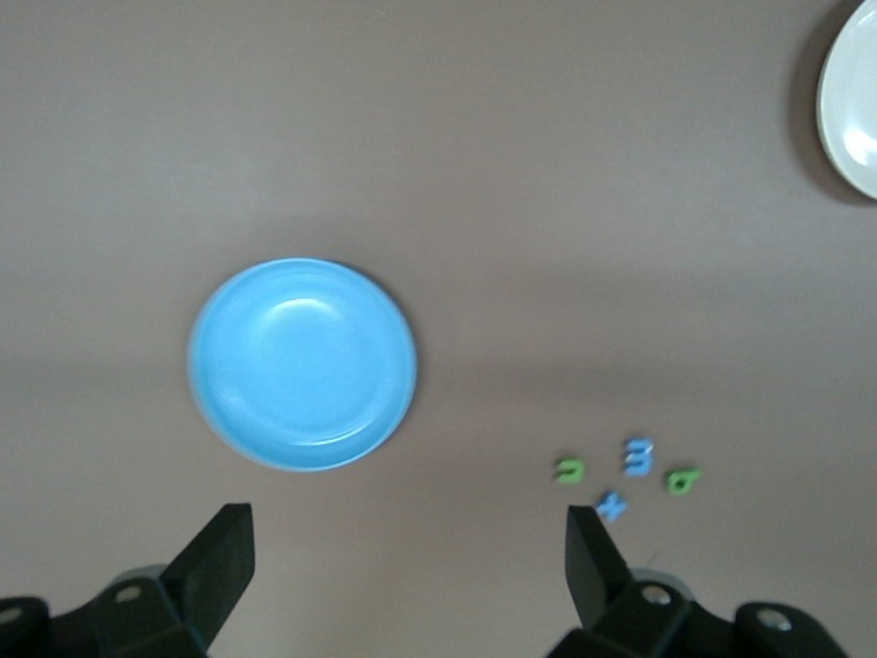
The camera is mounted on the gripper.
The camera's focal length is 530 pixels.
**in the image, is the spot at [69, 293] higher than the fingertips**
yes

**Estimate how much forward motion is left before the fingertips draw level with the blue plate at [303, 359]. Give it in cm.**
33.6 cm

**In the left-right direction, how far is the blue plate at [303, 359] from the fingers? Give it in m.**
left 0.121 m

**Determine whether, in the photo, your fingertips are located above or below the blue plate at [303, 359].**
below

